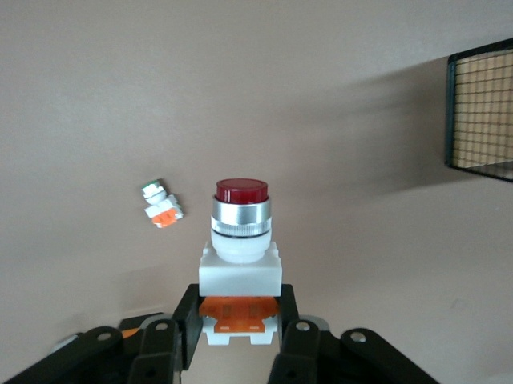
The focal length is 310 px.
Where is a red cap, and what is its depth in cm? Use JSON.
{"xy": [234, 191], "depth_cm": 13.9}
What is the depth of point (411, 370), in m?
0.092
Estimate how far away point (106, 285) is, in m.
0.479
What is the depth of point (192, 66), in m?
0.406
